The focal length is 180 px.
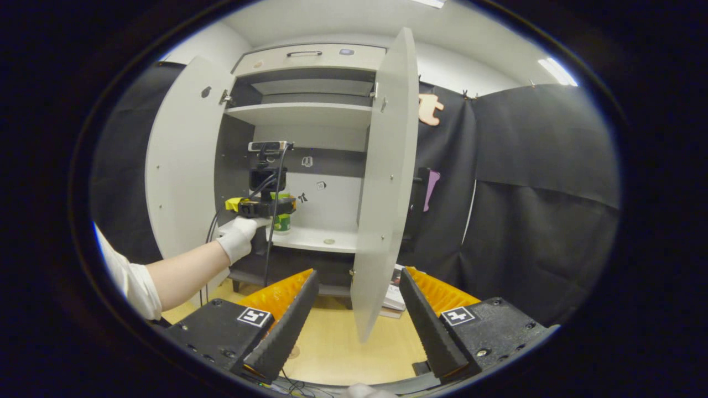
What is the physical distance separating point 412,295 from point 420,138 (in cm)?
105.2

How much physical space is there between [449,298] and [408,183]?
0.541 feet

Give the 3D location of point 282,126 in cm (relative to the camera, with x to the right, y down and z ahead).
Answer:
(-30.4, -36.5, 64.0)

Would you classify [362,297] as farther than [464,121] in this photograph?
No

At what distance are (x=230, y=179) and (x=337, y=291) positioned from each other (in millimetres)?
632

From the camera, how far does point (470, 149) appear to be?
93.3cm

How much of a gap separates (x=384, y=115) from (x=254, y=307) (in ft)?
1.249

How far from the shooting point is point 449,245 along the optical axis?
1089 millimetres

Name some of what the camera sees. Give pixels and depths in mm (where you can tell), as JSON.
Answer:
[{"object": "bottle", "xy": [283, 220]}, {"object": "small round disc", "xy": [328, 241], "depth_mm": 532}]

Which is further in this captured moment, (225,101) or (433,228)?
(433,228)

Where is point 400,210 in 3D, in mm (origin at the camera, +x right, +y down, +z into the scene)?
(60, 12, 225)

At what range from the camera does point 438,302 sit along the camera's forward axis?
84mm

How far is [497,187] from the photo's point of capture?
791 mm

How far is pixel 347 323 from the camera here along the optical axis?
0.511 metres

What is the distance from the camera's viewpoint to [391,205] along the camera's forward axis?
24.9 cm

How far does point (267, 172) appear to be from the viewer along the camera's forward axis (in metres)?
0.330

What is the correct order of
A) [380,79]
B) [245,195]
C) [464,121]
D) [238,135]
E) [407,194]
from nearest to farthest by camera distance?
[407,194] < [380,79] < [238,135] < [245,195] < [464,121]

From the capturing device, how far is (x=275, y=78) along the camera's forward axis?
1.401ft
